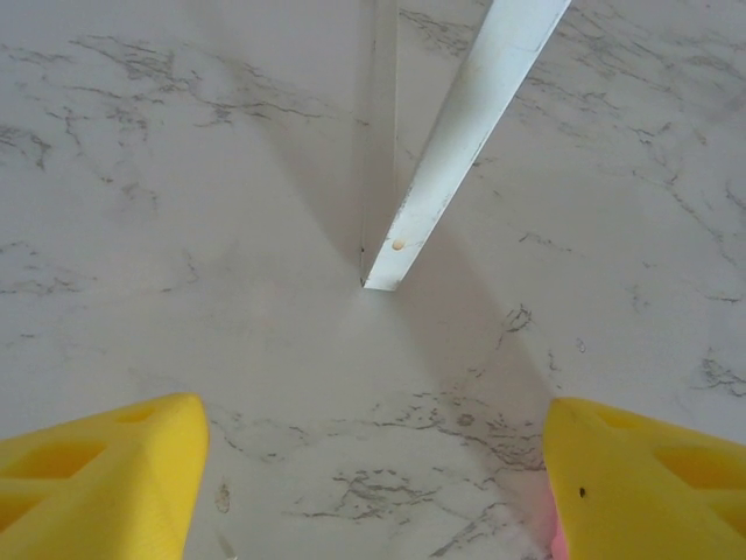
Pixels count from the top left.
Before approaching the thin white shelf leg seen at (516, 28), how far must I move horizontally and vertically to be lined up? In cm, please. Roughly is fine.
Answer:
right by 2 cm, then up by 7 cm
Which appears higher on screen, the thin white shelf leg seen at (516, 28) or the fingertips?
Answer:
the thin white shelf leg seen at (516, 28)
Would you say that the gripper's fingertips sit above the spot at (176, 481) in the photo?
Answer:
yes
